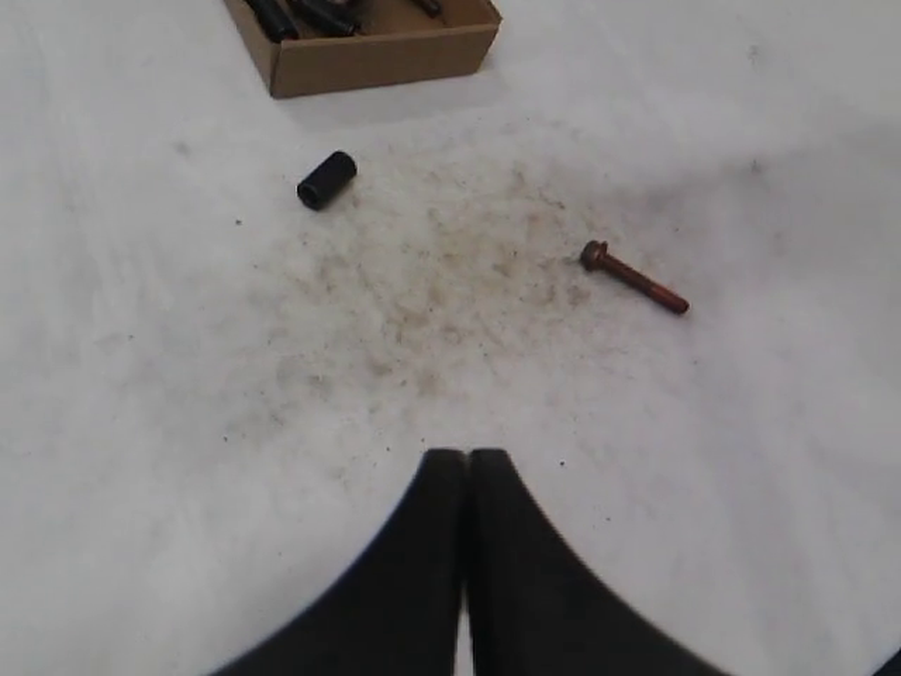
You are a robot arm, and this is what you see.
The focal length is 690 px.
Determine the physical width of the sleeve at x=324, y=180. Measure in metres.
Around 0.018 metres across.
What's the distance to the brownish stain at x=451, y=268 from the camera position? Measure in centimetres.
Roughly 39.9 centimetres from the viewpoint.
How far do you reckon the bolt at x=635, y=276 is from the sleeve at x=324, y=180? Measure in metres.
The distance is about 0.195 metres.
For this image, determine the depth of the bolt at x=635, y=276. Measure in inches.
Its depth is about 16.9 inches.
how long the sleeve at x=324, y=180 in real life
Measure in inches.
It comes to about 1.6 inches.
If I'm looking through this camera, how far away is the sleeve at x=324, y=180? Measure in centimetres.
Maybe 38.4 centimetres.
